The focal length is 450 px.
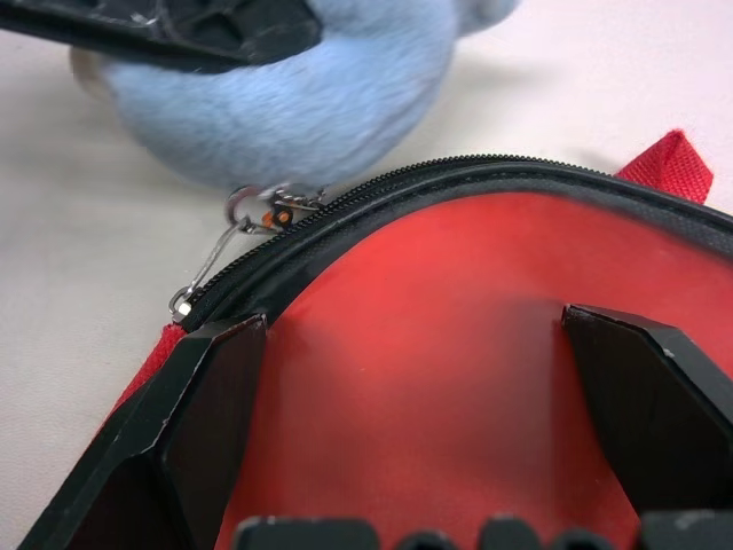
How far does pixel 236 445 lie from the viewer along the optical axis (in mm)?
79

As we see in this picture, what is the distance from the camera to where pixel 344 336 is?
9.9 centimetres

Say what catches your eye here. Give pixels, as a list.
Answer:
- small chain (246, 219)

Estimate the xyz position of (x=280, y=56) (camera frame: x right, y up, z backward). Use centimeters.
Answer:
(-1.7, 4.5, -9.2)

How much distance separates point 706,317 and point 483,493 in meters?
0.065

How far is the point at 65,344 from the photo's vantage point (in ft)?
0.411

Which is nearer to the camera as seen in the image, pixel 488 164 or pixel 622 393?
pixel 622 393

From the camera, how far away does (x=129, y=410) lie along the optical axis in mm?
61

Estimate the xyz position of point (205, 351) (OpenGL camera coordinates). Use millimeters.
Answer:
(-25, -12, -71)

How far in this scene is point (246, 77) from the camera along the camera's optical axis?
0.301 ft

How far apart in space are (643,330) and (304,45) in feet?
0.275

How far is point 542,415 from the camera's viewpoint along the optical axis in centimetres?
9.1

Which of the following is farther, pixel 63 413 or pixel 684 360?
pixel 63 413

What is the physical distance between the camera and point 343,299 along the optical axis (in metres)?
0.101

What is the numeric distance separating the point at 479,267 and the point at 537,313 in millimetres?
16

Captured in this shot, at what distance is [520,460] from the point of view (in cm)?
8.7

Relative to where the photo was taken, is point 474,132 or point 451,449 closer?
point 451,449

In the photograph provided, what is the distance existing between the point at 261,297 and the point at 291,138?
0.119 ft
